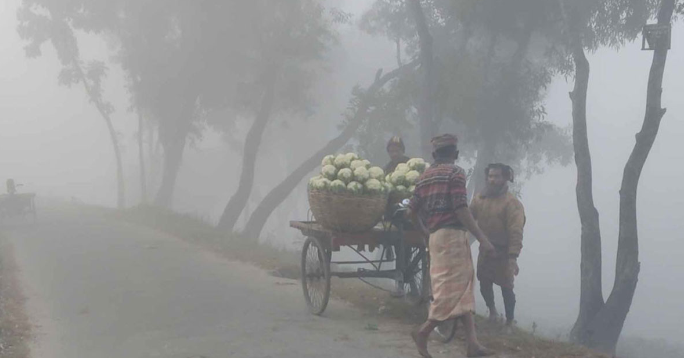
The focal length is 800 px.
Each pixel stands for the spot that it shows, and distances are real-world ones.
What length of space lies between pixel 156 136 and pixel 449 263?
50095mm

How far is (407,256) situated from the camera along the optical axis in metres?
8.78

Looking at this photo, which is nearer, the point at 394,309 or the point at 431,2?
the point at 394,309

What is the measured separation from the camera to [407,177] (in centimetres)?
827

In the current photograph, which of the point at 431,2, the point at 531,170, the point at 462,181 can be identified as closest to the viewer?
the point at 462,181

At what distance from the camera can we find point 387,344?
7.47 metres

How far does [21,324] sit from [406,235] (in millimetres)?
4819

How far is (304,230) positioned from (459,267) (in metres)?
2.94

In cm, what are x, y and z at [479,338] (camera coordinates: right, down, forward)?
(129, 150, 752)

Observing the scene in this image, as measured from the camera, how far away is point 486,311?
10156 millimetres

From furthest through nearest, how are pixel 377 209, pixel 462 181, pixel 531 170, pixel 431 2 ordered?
pixel 531 170, pixel 431 2, pixel 377 209, pixel 462 181

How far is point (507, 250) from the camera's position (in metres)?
8.24

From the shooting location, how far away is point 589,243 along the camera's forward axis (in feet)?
50.1

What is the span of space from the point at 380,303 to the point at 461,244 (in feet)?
10.5

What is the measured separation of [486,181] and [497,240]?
632 millimetres

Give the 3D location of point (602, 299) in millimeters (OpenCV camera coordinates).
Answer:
(4820, 2225, 14818)

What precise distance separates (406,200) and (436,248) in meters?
1.07

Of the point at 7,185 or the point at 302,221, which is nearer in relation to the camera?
the point at 302,221

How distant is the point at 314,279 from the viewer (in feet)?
30.5

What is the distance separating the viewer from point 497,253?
819 cm

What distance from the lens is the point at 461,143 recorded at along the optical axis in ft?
76.9

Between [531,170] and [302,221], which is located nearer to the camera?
[302,221]

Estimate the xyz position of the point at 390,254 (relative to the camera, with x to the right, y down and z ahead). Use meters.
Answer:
(0.54, 0.84, 8.86)
